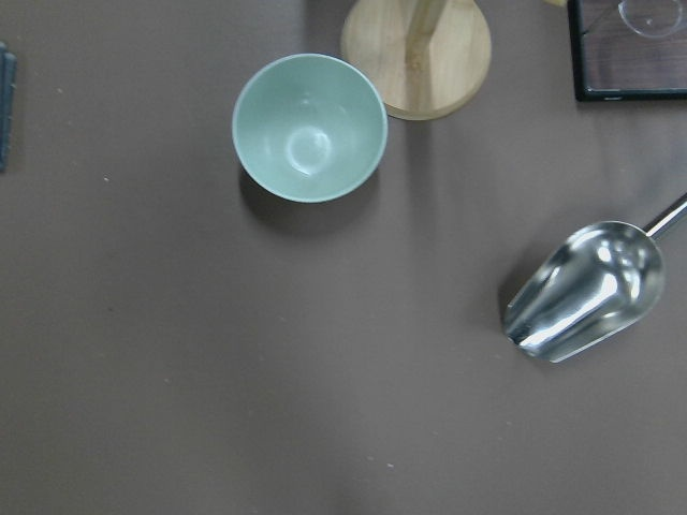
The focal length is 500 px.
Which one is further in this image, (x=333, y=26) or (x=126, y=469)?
(x=333, y=26)

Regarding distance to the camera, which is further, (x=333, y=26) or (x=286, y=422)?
(x=333, y=26)

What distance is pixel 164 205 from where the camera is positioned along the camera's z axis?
0.47 m

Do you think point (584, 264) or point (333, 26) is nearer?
point (584, 264)

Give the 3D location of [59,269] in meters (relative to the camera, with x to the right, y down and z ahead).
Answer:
(-0.267, 0.013, 0.464)

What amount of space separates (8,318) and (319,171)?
0.32 meters

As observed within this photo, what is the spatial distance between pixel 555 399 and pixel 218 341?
0.32 m

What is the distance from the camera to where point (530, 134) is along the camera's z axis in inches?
19.40

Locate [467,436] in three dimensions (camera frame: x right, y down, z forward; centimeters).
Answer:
(11.4, 16.8, 46.3)

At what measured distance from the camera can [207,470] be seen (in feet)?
1.48

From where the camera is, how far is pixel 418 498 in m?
0.46

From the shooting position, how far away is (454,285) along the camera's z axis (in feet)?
1.56

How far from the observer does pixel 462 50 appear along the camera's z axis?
1.611ft

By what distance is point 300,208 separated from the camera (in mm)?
478

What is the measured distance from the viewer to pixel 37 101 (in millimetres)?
479

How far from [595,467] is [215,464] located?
353 millimetres

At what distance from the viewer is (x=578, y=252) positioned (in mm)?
451

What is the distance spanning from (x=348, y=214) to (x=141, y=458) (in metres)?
0.29

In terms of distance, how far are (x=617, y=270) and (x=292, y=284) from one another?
0.30 metres

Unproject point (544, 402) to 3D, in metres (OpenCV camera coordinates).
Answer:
(0.189, 0.139, 0.468)

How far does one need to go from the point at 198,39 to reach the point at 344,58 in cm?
14.6
